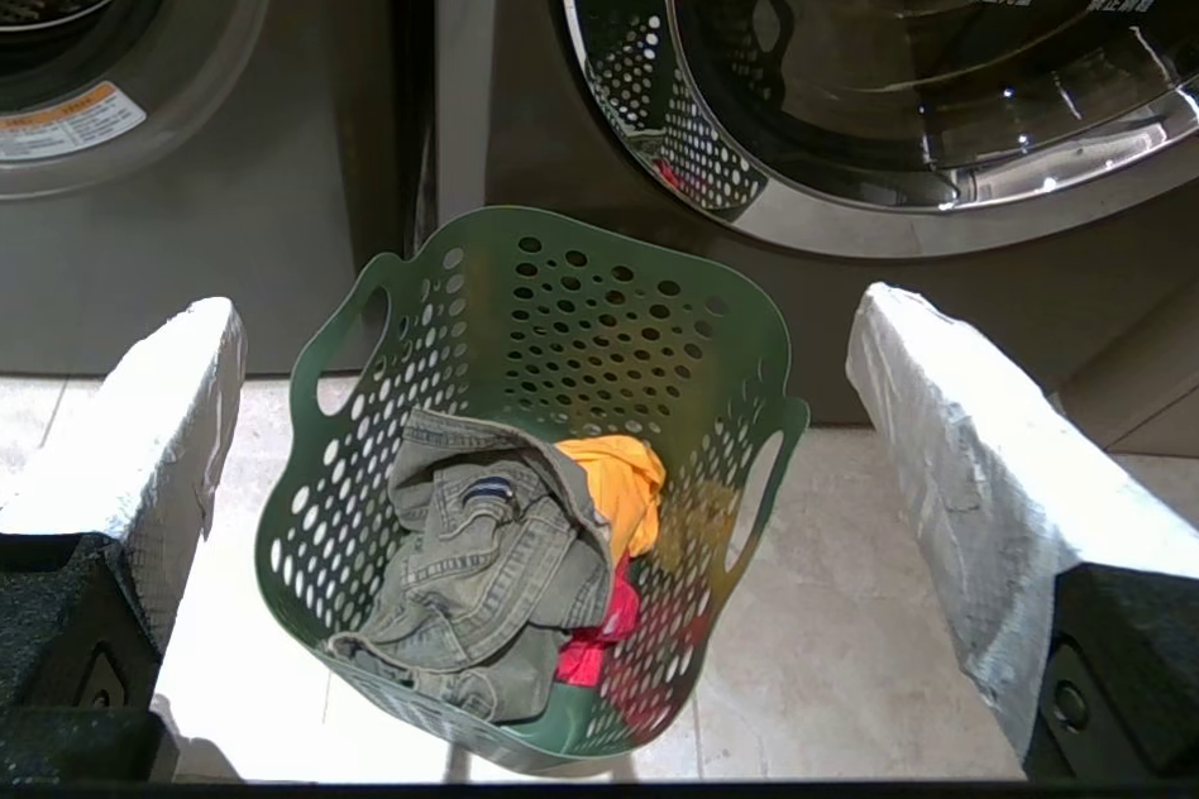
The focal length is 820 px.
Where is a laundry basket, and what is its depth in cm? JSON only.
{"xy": [572, 333], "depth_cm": 75.9}
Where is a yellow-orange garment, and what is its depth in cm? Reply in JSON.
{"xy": [616, 459], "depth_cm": 76.0}
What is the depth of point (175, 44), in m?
0.603
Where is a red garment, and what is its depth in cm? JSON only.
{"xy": [588, 658], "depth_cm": 74.7}
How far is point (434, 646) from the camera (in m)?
0.659
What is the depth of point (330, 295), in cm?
80.5
